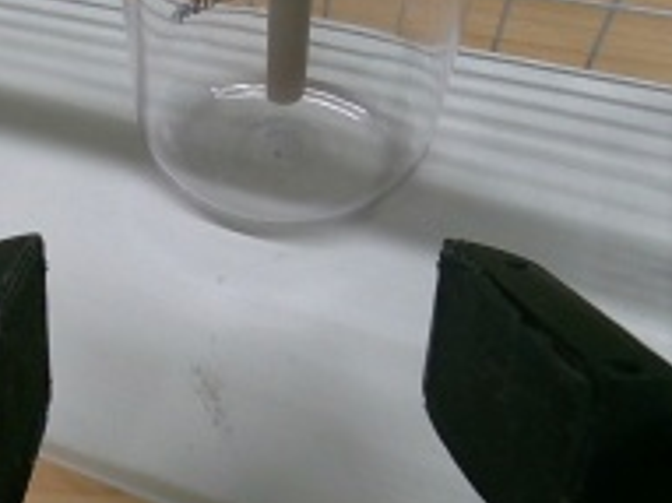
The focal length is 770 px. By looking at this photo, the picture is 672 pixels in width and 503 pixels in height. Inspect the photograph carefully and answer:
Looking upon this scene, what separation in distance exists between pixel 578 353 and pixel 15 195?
0.147 m

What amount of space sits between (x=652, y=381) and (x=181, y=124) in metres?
0.112

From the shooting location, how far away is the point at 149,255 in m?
0.174

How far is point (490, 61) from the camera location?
0.755ft

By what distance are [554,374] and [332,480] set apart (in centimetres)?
7.3

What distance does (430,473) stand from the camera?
0.148 meters

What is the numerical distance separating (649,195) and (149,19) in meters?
0.126

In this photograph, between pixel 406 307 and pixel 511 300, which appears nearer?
pixel 511 300

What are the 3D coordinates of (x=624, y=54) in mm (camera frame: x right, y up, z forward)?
(86, 60, 258)

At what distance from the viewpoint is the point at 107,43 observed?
0.223 metres

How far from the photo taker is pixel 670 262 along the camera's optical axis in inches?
7.38

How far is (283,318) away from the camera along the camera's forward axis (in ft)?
0.548

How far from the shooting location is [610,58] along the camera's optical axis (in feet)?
0.840

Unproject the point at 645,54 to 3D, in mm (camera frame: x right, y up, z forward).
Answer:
(92, 60, 258)

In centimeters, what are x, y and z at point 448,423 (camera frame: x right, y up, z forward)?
(1.4, -2.2, 10.2)

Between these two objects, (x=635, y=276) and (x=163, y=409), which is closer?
(x=163, y=409)

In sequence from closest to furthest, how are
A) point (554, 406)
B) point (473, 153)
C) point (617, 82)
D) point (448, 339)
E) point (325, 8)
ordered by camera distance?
point (554, 406) → point (448, 339) → point (325, 8) → point (473, 153) → point (617, 82)

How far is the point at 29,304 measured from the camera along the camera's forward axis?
89 mm

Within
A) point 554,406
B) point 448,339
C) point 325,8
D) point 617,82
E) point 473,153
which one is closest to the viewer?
point 554,406

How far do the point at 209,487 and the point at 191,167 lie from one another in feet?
0.226

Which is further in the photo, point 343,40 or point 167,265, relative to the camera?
point 167,265

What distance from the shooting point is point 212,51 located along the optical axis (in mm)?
144

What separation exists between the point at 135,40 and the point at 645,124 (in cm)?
13.5
